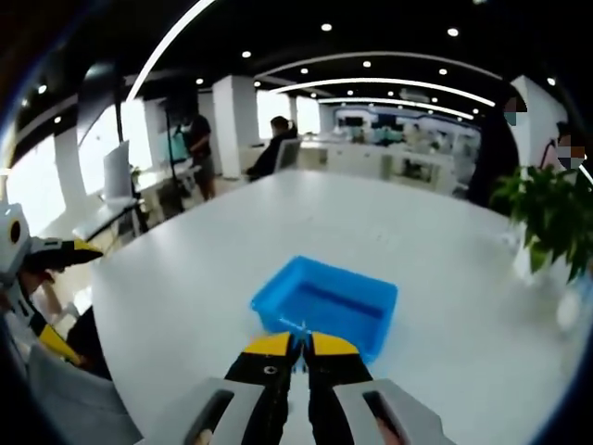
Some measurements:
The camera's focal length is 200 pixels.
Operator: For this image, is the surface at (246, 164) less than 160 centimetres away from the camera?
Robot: no
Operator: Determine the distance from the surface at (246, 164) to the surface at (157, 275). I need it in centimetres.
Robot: That's roughly 360.5 centimetres.
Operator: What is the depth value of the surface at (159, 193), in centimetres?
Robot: That's 204.3 centimetres.
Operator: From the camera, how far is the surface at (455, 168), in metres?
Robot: Roughly 1.581 metres from the viewpoint.
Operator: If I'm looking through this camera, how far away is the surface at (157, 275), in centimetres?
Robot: 36.1 centimetres from the camera.
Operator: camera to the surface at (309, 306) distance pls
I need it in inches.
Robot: 11.5 inches from the camera.
